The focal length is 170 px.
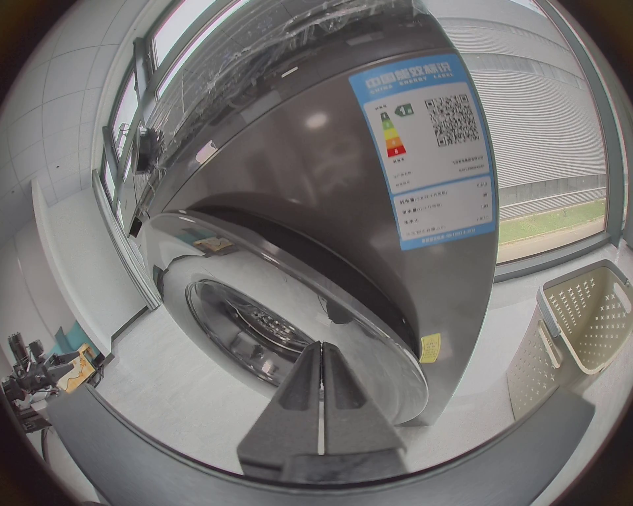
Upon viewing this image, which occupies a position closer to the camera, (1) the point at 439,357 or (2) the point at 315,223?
(2) the point at 315,223

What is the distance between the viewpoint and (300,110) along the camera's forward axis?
0.08 metres

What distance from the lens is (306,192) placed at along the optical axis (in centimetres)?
10.8

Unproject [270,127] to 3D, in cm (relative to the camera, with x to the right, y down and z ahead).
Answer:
(-3.0, -8.0, 9.2)

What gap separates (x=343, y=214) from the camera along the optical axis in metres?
0.11

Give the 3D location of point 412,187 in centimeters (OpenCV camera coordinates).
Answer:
(5.5, -3.7, 8.6)

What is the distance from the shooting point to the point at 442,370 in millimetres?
154

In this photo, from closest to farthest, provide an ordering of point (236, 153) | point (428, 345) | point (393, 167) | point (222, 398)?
point (393, 167) → point (236, 153) → point (428, 345) → point (222, 398)

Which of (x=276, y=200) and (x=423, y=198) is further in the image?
(x=276, y=200)

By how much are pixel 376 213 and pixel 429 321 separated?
0.11 m

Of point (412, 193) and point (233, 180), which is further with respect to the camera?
point (233, 180)

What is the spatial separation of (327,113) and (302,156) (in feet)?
0.10

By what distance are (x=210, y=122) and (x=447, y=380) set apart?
14.99 inches

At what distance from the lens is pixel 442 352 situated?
139 millimetres

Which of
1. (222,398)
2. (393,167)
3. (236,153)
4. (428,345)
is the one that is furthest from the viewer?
(222,398)

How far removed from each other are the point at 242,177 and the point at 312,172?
0.06 meters

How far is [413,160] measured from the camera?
0.260ft

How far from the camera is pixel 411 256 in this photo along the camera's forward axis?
0.11 metres

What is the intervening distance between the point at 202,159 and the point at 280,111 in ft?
0.26

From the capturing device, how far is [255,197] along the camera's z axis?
0.12 meters

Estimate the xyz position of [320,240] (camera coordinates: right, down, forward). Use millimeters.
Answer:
(3, -9, 123)

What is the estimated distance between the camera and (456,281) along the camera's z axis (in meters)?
0.10

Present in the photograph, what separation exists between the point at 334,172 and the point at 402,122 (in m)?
0.05
